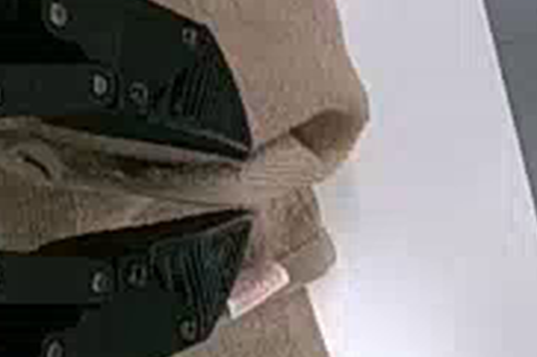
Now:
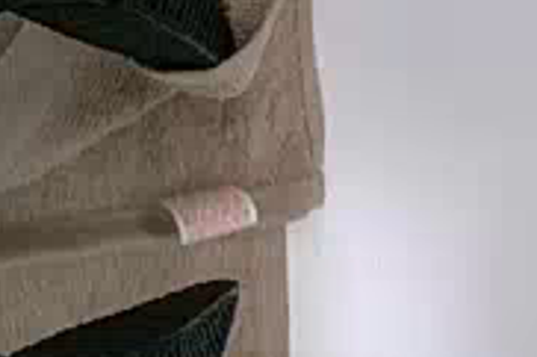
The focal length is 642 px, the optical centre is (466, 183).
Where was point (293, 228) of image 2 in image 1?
[315, 287]
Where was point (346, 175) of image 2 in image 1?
[344, 231]
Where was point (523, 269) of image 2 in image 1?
[519, 276]
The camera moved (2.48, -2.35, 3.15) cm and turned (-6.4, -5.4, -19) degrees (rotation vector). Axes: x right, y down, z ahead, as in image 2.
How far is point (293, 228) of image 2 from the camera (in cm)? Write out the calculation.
Match in image 1: (315, 287)
Lens distortion: small
Corrected for the turn = (315, 287) rotated by (6.4, 5.4, 19) degrees = (364, 171)
Disparity in x = 364 - 293 = 71 px
Pixels from centre = 364 - 466 = -102 px
Depth = (focal length × move right - pixels from centre × move ahead) / disparity = (642 × 2.48 - (-102) × 3.15) / 71 = (1592.16 - (-321.3)) / 71 = 1913.46 / 71 = 27.0 cm
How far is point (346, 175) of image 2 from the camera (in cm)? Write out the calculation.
Match in image 1: (344, 231)
Lens distortion: small
Corrected for the turn = (344, 231) rotated by (6.4, 5.4, 19) degrees = (408, 128)
Disparity in x = 408 - 346 = 62 px
Pixels from centre = 408 - 466 = -58 px
Depth = (focal length × move right - pixels from centre × move ahead) / disparity = (642 × 2.48 - (-58) × 3.15) / 62 = (1592.16 - (-182.7)) / 62 = 1774.86 / 62 = 28.6 cm
